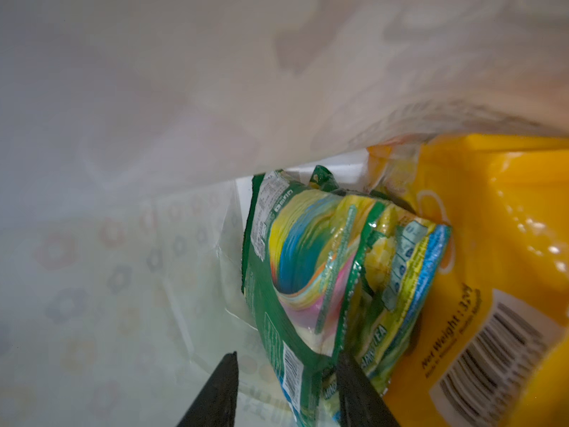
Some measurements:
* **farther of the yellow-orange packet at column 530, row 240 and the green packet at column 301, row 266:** green packet
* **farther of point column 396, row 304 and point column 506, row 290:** point column 396, row 304
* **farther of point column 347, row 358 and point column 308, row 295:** point column 308, row 295
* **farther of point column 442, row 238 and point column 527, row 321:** point column 442, row 238
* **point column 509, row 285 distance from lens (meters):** 0.076
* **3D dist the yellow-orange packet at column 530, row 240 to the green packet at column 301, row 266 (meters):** 0.082
